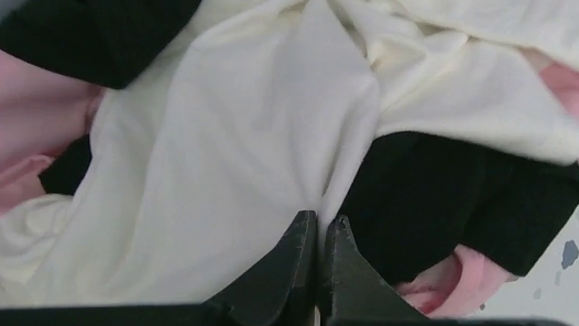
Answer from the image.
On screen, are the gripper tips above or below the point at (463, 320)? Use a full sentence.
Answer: The gripper tips appear above the point at (463, 320) in the photo.
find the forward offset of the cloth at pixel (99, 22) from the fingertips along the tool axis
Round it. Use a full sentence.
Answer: In the gripper's forward direction, the gap from the tips to the cloth at pixel (99, 22) measures 11 cm.
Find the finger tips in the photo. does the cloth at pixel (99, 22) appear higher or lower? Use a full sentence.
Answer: The cloth at pixel (99, 22) is higher in the photo.
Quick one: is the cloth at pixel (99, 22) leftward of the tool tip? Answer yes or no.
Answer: yes
